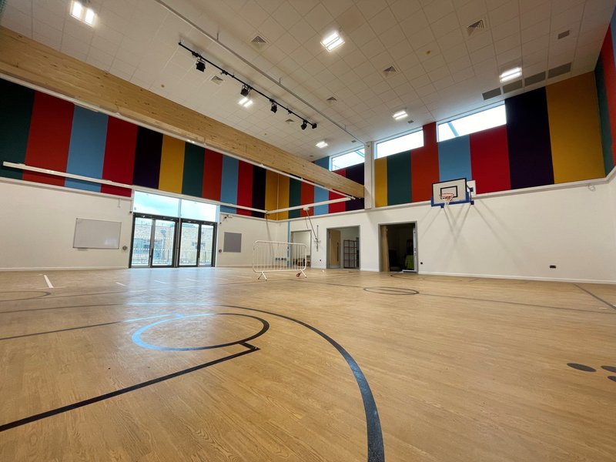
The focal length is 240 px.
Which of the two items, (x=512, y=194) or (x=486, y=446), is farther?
(x=512, y=194)

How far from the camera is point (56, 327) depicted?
184 cm

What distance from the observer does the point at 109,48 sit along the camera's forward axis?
5762 mm

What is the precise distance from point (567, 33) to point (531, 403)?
8.05m

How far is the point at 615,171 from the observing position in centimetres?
523

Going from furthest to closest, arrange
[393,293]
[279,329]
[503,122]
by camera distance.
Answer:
1. [503,122]
2. [393,293]
3. [279,329]

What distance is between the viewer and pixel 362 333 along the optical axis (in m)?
1.80

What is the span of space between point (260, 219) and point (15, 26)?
9.43 metres

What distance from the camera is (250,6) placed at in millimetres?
4750

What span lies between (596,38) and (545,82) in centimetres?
136

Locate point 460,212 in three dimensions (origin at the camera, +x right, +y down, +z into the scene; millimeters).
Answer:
(5011, -596, 7914)

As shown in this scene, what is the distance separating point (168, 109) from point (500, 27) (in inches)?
274

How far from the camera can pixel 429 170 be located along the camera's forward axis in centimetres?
866

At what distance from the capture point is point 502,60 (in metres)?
5.94

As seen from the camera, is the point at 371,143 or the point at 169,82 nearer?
the point at 169,82

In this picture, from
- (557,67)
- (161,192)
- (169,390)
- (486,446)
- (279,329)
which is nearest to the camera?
(486,446)

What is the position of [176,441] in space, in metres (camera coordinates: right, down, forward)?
(-0.40, 0.64, 0.73)

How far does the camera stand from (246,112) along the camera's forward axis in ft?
27.0

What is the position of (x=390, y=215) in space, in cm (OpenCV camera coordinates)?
(329, -60, 955)

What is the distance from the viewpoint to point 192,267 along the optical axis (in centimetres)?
1041

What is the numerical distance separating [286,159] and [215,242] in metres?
6.45

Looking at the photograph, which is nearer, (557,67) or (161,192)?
(557,67)

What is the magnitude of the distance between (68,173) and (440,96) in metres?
11.8
